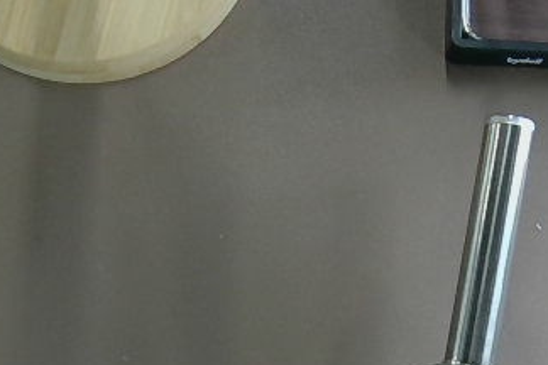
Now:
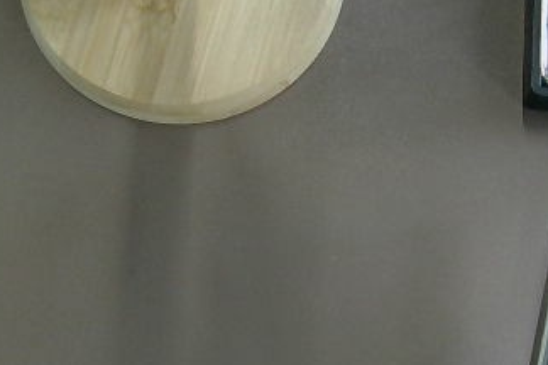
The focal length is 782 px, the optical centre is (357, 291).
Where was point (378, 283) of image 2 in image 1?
[298, 245]
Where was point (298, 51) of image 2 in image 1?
[209, 4]
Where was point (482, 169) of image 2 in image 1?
[405, 126]
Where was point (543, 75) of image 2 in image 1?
[465, 26]
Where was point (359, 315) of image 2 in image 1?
[279, 279]
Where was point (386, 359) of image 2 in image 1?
[308, 324]
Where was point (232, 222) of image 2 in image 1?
[144, 185]
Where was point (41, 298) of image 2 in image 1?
out of view
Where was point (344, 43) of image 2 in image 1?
out of view
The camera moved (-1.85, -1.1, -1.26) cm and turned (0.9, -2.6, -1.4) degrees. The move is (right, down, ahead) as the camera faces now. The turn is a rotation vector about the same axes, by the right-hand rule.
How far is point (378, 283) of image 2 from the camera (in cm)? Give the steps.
Match in image 1: (298, 245)
Lens distortion: small
With the camera's turn undone = (298, 245) rotated by (-0.9, 2.6, 1.4) degrees = (335, 256)
Disparity in x = 335 − 378 = -43 px
Pixels from centre = 335 − 357 = -22 px
Depth = (focal length × move right − pixels from centre × move ahead) ÷ disparity = (782 × (-1.85) − (-22) × (-1.26)) ÷ (-43) = (-1446.7 − 27.72) ÷ (-43) = -1474.42 ÷ (-43) = 34.3 cm
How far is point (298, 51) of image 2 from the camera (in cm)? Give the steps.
Match in image 1: (209, 4)
Lens distortion: small
With the camera's turn undone = (209, 4) rotated by (-0.9, 2.6, 1.4) degrees = (253, 17)
Disparity in x = 253 − 298 = -45 px
Pixels from centre = 253 − 357 = -104 px
Depth = (focal length × move right − pixels from centre × move ahead) ÷ disparity = (782 × (-1.85) − (-104) × (-1.26)) ÷ (-45) = (-1446.7 − 131.04) ÷ (-45) = -1577.74 ÷ (-45) = 35.1 cm
